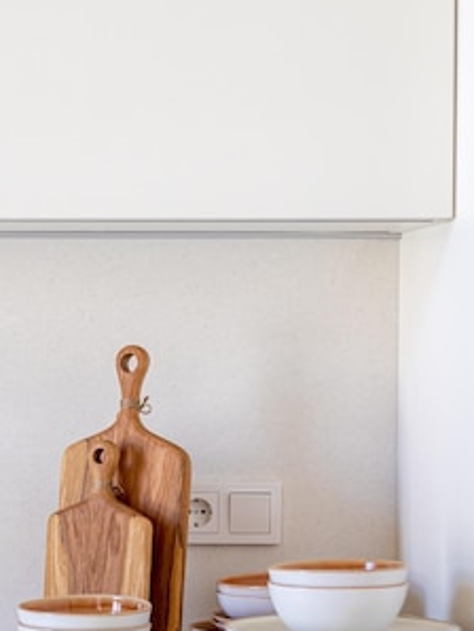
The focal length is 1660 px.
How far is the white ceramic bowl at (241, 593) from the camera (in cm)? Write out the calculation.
Endpoints: (216, 597), (270, 597)
Real span ~ 7.6 cm
Span in pixels = 270 - 216 = 54 px
Depth = focal length * real span / span in pixels = 1660 * 7.6 / 54 = 233.6 cm
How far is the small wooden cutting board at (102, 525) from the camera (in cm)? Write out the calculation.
Endpoints: (104, 441), (97, 596)
Real span ~ 21.2 cm
Span in pixels = sqrt((104 - 97)**2 + (596 - 441)**2) = 155 px
Depth = focal length * real span / span in pixels = 1660 * 21.2 / 155 = 227.0 cm
